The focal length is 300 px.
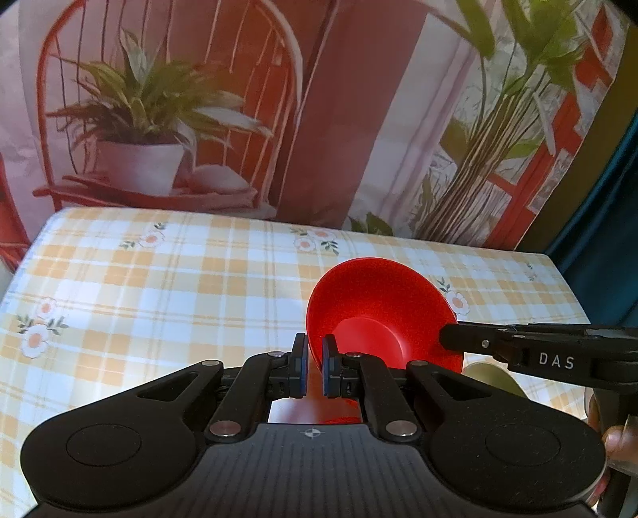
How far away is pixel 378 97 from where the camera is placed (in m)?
0.346

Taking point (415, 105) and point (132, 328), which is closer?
point (132, 328)

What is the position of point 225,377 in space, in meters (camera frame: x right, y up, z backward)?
(-0.031, -0.039, -0.090)

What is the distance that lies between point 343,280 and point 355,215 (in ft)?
0.976

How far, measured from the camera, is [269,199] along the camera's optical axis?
0.461 m

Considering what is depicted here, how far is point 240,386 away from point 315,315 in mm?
122

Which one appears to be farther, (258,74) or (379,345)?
(258,74)

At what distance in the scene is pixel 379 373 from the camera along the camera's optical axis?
91 millimetres

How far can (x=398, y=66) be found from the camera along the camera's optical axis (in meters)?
0.312

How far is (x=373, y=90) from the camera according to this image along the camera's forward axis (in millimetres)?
338

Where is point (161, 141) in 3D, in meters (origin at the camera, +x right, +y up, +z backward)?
(-0.217, 0.164, -0.351)

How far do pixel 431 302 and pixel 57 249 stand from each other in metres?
0.405

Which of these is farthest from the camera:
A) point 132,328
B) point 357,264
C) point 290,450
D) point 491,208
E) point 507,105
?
point 491,208

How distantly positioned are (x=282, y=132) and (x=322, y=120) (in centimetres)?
5.5

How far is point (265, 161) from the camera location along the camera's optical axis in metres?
0.408

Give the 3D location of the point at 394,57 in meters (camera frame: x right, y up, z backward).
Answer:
(0.095, 0.252, -0.303)

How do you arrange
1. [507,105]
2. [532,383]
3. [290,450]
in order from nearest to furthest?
[290,450], [532,383], [507,105]

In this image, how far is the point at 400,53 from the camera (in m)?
0.298

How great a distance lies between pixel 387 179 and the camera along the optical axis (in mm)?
444

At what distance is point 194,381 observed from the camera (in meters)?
0.078

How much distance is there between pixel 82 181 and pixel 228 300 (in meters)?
0.355

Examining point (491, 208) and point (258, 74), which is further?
point (491, 208)

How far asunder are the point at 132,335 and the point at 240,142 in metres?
0.280
